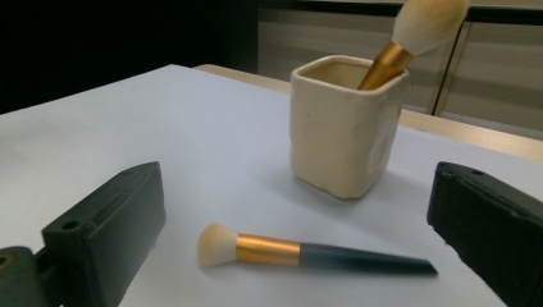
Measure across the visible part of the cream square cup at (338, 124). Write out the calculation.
Real span ≈ 12.9 cm
Opposite edges: (324, 189), (353, 58)
Apparent span = √((353 − 324)² + (189 − 58)²) = 134 px
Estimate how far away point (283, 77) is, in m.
1.800
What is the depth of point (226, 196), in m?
0.270
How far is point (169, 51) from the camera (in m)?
1.161
